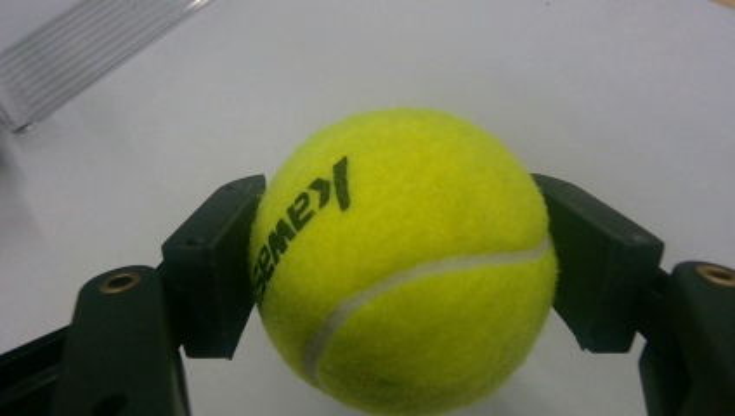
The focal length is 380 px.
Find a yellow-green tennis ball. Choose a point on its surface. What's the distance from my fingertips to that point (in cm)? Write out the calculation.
Where the fingertips would meet: at (396, 229), depth ≈ 11.2 cm
Yellow-green tennis ball: at (404, 264), depth ≈ 6.1 cm
Forward = object depth - fingertip depth = 6.1 - 11.2 = -5.1 cm
Right of the fingertips ≈ -0.3 cm
Down from the fingertips ≈ 0.3 cm
Distance = sqrt(forward^2 + right^2 + down^2) = sqrt((-5.1)^2 + (-0.3)^2 + 0.3^2) = 5.1 cm
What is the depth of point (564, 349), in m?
0.160
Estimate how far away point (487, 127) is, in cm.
21.1
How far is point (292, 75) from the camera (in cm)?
25.0
